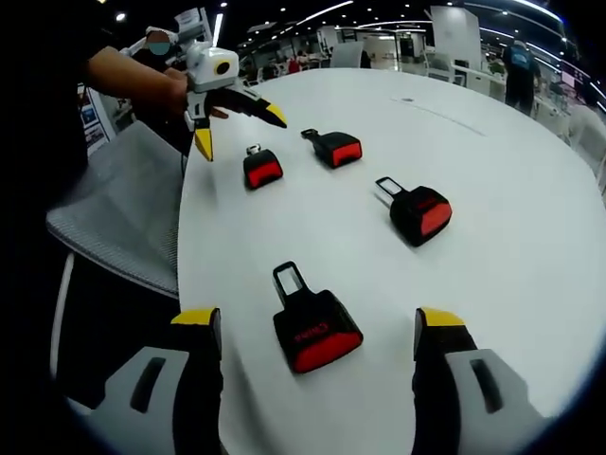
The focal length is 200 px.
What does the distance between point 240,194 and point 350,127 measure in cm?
25.5

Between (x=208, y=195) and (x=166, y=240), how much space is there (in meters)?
0.107

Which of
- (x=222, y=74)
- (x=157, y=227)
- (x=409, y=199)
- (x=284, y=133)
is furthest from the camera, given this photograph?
(x=284, y=133)

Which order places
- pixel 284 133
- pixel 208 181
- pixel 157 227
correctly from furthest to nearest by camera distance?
1. pixel 284 133
2. pixel 208 181
3. pixel 157 227

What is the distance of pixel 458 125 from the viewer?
325 millimetres

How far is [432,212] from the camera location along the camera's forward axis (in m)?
0.154

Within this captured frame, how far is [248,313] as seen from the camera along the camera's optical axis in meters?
0.156

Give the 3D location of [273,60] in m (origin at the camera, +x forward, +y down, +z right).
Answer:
(4.139, -4.535, -1.010)

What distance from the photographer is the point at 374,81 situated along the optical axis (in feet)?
2.251

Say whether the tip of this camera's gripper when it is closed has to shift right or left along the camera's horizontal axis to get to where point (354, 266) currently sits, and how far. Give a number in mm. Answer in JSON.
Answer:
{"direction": "right", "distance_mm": 35}

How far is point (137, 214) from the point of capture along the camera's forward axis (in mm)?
243

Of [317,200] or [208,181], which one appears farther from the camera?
[208,181]

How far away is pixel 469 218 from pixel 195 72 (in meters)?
0.403

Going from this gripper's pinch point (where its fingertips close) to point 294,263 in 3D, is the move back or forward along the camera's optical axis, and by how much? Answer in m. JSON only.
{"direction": "forward", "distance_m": 0.055}

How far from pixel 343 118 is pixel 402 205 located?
32.5 cm

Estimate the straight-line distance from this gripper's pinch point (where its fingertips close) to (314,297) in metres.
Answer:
0.014

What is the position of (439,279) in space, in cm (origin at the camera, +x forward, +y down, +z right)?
(13.9, 4.7, 11.0)

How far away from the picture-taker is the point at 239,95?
0.261 m

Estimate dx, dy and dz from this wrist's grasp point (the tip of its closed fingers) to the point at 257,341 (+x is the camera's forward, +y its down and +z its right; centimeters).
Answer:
(1.2, 3.3, -4.6)

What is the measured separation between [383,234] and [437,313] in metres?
0.104

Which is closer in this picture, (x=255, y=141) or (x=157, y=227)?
(x=157, y=227)

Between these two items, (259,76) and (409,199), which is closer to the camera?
(409,199)

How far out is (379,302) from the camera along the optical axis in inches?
5.54

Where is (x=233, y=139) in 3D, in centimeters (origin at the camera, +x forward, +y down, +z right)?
(47.2, -22.1, -20.2)

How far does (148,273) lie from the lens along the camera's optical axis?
18.1 centimetres

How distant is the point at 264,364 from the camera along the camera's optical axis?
123 mm

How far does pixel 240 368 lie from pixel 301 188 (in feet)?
0.707
